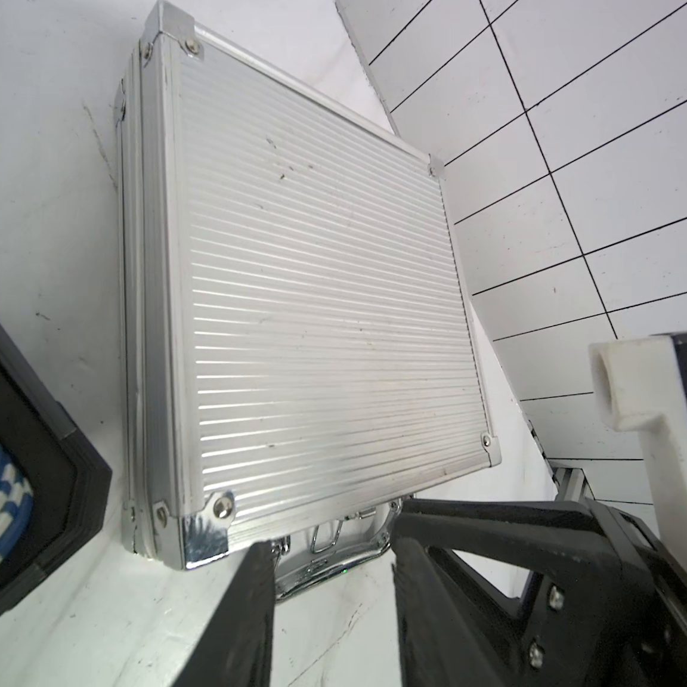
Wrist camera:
**Question:** Which way is the silver aluminium case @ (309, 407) from the fingertips, left or right, and how far? Answer in a sentence.
**Answer:** Centering the tool tip on the silver aluminium case calls for a sideways translation of 0.6 cm left.

**Question:** What is the projected distance from the fingertips to the silver aluminium case along the approach direction? Answer in a sentence.
**Answer:** The forward distance from the fingertips along the gripper's pointing direction to the silver aluminium case is 7.3 cm.

